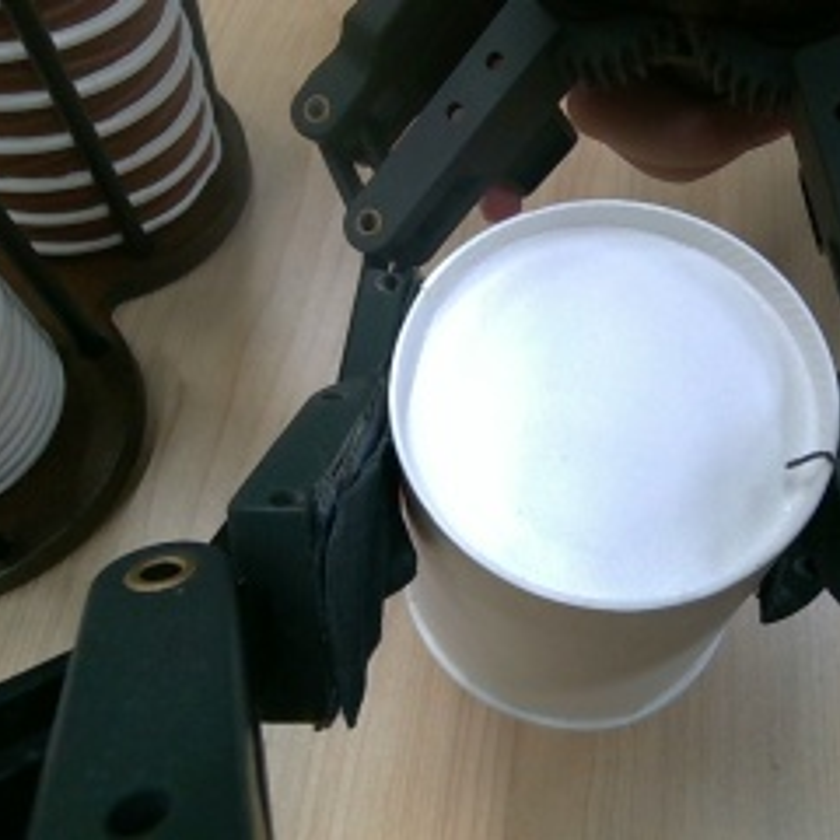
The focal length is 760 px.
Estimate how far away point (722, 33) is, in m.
0.116
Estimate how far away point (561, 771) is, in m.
0.204
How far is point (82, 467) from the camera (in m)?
0.214
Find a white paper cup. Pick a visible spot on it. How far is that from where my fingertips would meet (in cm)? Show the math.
Where the fingertips would meet: pixel (597, 463), depth ≈ 11.2 cm
White paper cup: pixel (614, 379), depth ≈ 9.1 cm
Ahead = object depth − fingertip depth = 9.1 − 11.2 = -2.1 cm
Right of the fingertips ≈ 0.0 cm
Down from the fingertips ≈ -1.1 cm
Distance = √(ahead² + right² + down²) = √((-2.1)² + 0.0² + (-1.1)²) = 2.4 cm
